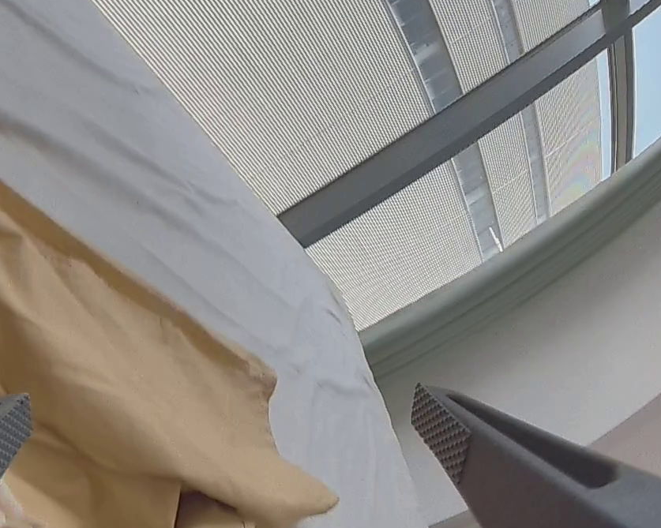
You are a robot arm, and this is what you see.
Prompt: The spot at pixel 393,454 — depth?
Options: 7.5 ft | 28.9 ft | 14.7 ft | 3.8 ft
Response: 3.8 ft

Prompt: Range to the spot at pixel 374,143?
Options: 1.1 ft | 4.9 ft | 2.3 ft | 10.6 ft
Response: 4.9 ft

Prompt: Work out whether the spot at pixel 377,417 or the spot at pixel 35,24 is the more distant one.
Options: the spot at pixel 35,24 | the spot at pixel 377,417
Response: the spot at pixel 377,417

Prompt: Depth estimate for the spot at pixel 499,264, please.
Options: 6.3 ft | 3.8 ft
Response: 6.3 ft

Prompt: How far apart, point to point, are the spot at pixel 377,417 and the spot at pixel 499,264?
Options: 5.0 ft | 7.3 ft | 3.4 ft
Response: 3.4 ft

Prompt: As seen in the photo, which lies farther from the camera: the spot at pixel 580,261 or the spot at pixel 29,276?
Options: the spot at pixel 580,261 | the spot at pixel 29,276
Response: the spot at pixel 580,261

